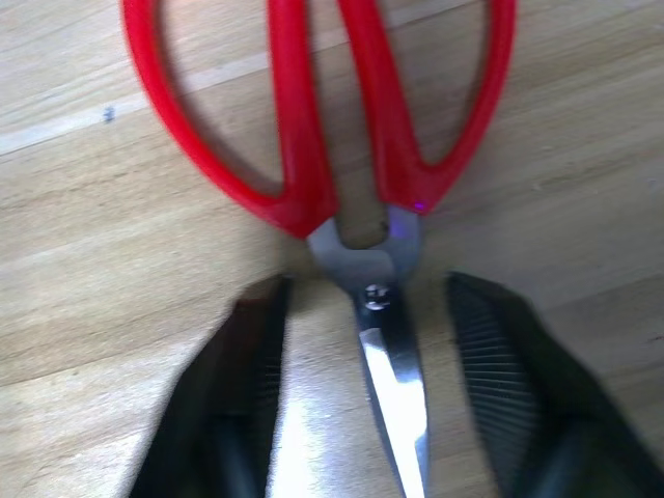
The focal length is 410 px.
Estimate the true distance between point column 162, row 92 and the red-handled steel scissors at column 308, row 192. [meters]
0.042 metres
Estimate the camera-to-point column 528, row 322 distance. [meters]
0.076 metres
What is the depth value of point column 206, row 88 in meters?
0.102 metres
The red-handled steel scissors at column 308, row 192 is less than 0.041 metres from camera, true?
no
